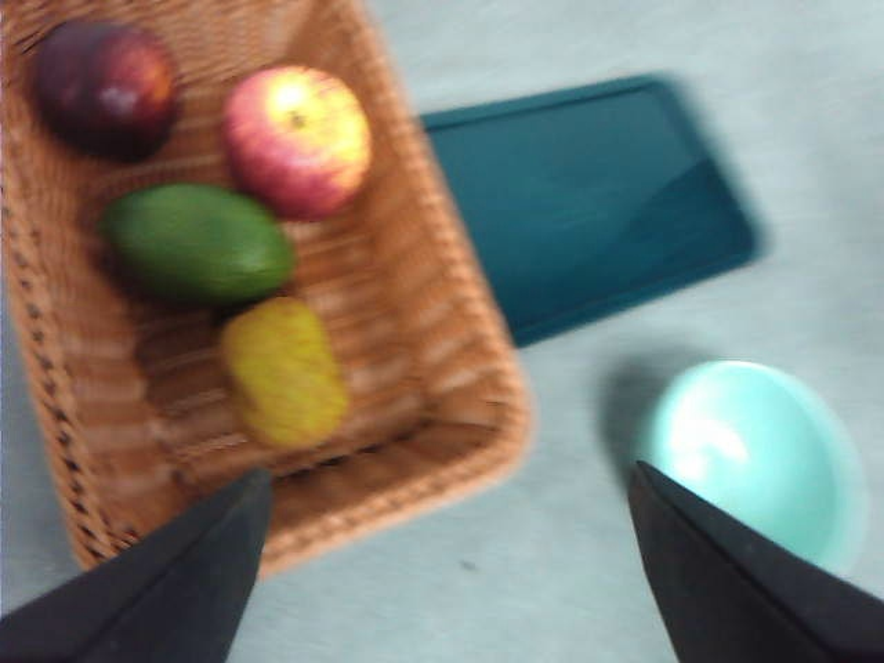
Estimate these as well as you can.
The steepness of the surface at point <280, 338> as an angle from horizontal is 7 degrees.
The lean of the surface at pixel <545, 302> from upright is 89 degrees.
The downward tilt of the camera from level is 64 degrees.
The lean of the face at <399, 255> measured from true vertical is 24 degrees.
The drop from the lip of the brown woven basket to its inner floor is 5 centimeters.
